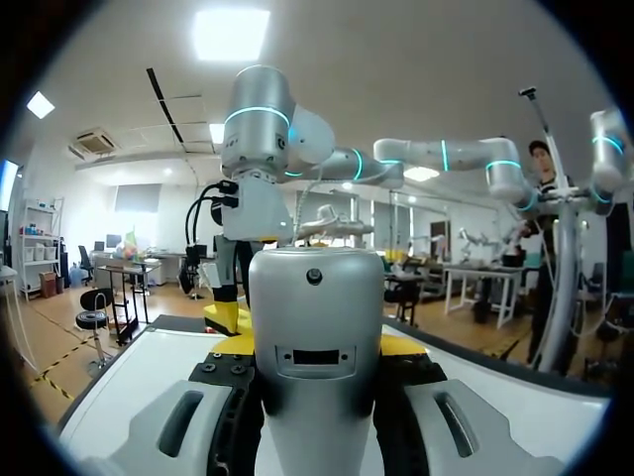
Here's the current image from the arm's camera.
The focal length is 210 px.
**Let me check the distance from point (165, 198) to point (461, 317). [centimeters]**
Approximately 619.2 cm

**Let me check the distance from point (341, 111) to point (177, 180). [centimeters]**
Approximately 389.6 cm

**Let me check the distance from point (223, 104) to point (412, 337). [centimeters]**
Approximately 278.6 cm

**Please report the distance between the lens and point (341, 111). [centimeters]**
Approximately 220.2 cm

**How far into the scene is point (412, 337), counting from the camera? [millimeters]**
Approximately 423 mm

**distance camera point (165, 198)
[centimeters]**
Approximately 377.1 cm

